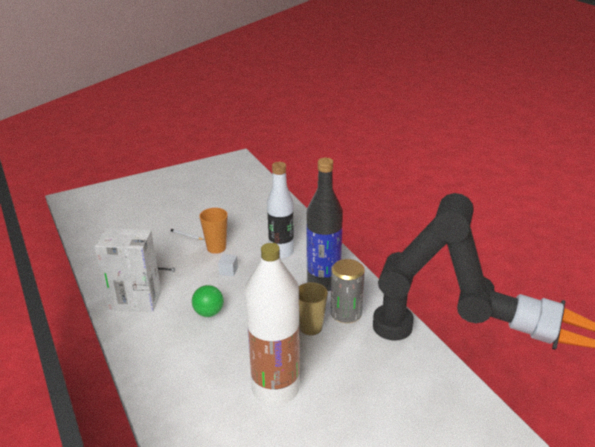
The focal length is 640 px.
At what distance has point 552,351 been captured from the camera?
2133 mm

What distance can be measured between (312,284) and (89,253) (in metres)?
0.585

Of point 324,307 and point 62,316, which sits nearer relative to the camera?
point 324,307

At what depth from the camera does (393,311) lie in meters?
1.259

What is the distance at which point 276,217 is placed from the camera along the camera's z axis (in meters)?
1.457

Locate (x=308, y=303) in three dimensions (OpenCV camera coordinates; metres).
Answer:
(0.021, 0.154, 1.239)

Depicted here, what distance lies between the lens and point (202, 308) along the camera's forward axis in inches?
51.47

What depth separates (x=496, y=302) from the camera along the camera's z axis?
3.846ft

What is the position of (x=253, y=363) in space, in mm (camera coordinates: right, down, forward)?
(-77, 241, 1116)

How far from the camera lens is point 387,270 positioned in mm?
1208

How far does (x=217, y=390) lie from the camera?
1.179 m

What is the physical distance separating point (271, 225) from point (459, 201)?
19.59 inches

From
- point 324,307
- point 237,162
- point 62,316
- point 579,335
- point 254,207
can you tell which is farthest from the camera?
point 62,316

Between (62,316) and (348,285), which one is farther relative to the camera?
(62,316)

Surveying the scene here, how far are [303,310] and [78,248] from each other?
629 millimetres

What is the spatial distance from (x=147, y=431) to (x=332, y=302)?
0.438 metres

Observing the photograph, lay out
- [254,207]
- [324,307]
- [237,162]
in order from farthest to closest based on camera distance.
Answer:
[237,162] → [254,207] → [324,307]

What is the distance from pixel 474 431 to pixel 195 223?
863 millimetres

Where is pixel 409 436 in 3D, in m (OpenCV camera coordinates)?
(0.189, 0.359, 1.089)

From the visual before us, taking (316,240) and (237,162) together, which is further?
(237,162)

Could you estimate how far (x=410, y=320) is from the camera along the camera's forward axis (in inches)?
50.37

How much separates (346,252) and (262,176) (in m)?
0.430

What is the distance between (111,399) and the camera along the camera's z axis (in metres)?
1.976
